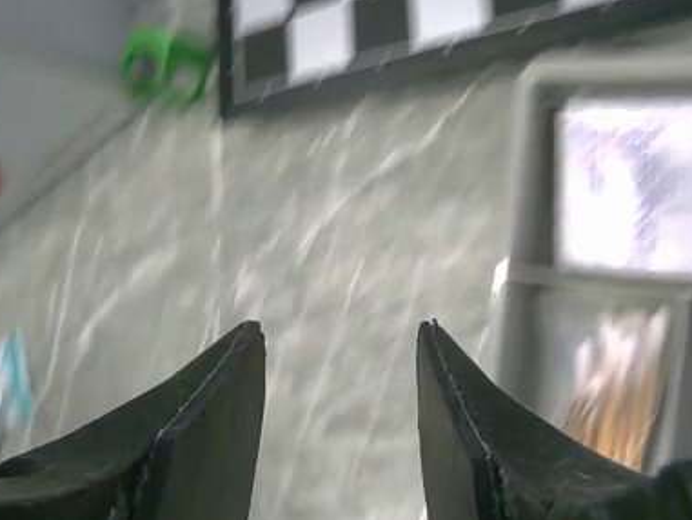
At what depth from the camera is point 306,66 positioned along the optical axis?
36.6 centimetres

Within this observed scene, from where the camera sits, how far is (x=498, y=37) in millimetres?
312

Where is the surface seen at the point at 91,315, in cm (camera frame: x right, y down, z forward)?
(-16.5, 3.6, 46.6)

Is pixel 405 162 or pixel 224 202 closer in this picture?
pixel 405 162

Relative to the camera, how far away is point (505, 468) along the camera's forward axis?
7.5cm

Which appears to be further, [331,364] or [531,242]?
[331,364]

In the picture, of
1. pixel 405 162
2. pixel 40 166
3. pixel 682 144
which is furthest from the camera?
pixel 40 166

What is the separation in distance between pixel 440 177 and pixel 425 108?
0.119ft

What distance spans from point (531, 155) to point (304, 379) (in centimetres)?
16.7

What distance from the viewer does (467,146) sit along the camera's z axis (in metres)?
0.338

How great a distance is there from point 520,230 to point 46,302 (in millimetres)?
345

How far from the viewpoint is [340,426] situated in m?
0.361

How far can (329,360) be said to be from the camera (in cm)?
36.8

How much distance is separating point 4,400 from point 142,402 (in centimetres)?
46.3

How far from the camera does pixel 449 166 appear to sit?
342 millimetres

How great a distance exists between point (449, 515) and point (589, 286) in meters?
0.219

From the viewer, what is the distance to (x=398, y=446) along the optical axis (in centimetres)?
34.4

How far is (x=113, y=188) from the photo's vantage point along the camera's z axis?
466 mm

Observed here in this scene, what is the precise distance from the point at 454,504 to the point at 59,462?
0.151ft

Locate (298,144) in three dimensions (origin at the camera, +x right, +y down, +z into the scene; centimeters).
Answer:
(-2.6, -6.3, 39.1)

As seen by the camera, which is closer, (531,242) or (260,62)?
(531,242)

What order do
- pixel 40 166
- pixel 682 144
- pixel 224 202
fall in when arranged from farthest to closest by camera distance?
pixel 40 166 > pixel 224 202 > pixel 682 144

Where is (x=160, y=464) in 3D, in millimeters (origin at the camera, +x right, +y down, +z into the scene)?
(-20, 23, 80)
